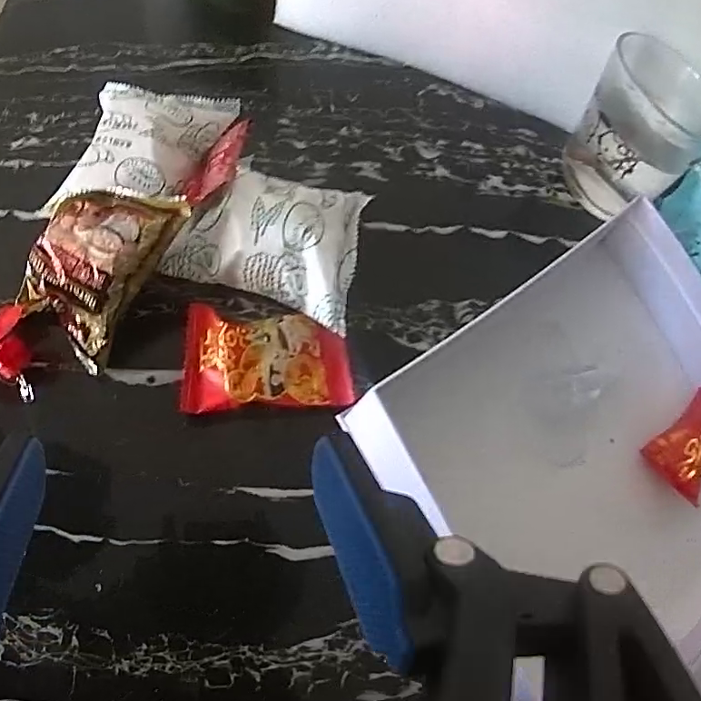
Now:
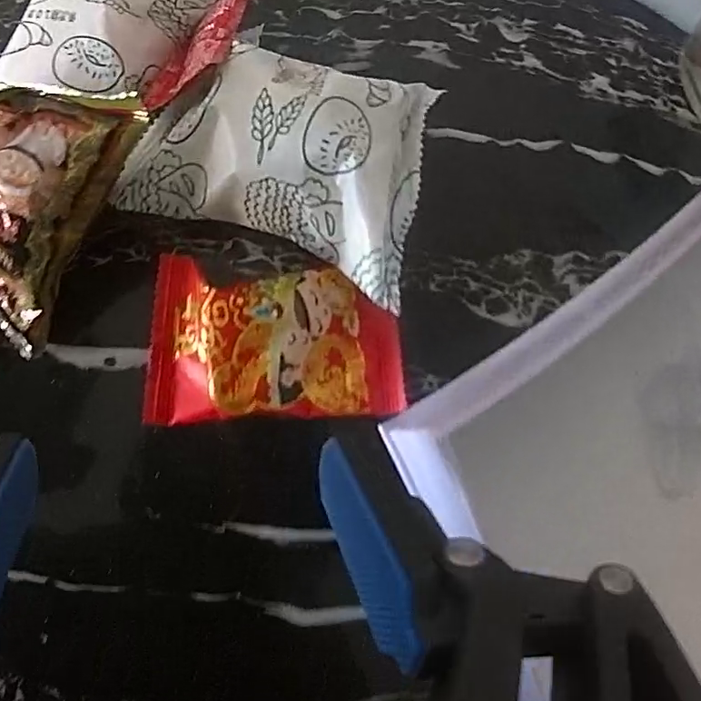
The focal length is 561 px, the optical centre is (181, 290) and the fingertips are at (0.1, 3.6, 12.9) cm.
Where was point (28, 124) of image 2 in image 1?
[110, 214]
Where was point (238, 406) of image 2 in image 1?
[244, 397]
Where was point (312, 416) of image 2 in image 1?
[292, 405]
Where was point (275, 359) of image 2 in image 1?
[267, 367]
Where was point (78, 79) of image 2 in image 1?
[134, 187]
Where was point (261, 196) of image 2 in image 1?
[255, 266]
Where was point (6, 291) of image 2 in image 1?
[83, 327]
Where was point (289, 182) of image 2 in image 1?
[273, 255]
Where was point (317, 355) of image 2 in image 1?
[293, 367]
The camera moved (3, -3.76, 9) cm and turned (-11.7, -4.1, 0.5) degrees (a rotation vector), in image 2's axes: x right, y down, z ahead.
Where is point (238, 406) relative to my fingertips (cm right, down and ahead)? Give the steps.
Match in image 1: (244, 397)
Lens distortion: small
Corrected for the turn = (244, 397) rotated by (11.7, 4.1, -0.5) degrees = (284, 281)
Parallax in y = 281 - 406 = -125 px
Pixels from centre = 281 - 290 = -9 px
Depth = (focal length * move down - pixels from centre * move ahead) / parallax = (561 * (-3.76) - (-9) * 9) / (-125) = (-2109.36 - (-81)) / (-125) = -2028.36 / (-125) = 16.2 cm
Right of the camera = (x - centre x) * depth / focal length = (238 - 181) * 16.2 / 561 = 1.6 cm
Down from the camera = (y - centre y) * depth / focal length = (406 - 290) * 16.2 / 561 = 3.3 cm
Offset = (right, down, depth) - fingertips = (1.6, 3.3, 16.2) - (0.1, 3.6, 12.9) = (1.5, -0.3, 3.3) cm
Would the fingertips close on that exact spot? no
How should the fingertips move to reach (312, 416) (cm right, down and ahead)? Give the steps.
Match in image 1: (292, 405)
Lens distortion: small
Corrected for the turn = (292, 405) rotated by (11.7, 4.1, -0.5) degrees = (332, 289)
Parallax in y = 289 - 416 = -127 px
Pixels from centre = 289 - 290 = -1 px
Depth = (focal length * move down - pixels from centre * move ahead) / parallax = (561 * (-3.76) - (-1) * 9) / (-127) = (-2109.36 - (-9)) / (-127) = -2100.36 / (-127) = 16.5 cm
Right of the camera ≈ 4.0 cm
Down from the camera ≈ 3.8 cm
Offset = (right, down, depth) - fingertips = (4.0, 3.8, 16.5) - (0.1, 3.6, 12.9) = (3.9, 0.2, 3.6) cm
Would the fingertips close on that exact spot? no
